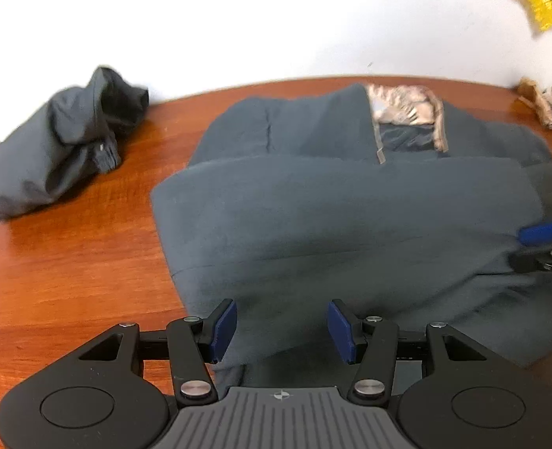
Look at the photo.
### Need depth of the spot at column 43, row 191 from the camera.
It's about 27.2 centimeters away.

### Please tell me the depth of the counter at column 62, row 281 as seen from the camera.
The camera is 26.7 centimeters from the counter at column 62, row 281.

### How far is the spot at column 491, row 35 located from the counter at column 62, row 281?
81.9 centimeters

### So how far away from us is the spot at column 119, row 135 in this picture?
Estimated at 38.4 centimeters.

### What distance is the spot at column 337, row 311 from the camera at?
Looks like 11.9 centimeters.

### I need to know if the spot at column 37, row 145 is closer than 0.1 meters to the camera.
no

